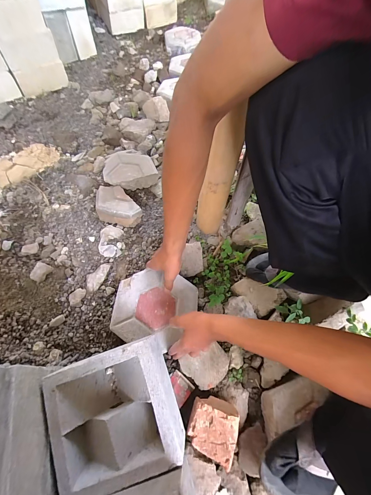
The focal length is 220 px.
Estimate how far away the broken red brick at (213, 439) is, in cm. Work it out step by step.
Edges: (226, 401), (226, 472)
Actual size ~ 14.4 cm
Apparent size = 472 - 401 = 71 px
Distance = focal length * actual size / apparent size = 220 * 14.4 / 71 = 44.6 cm
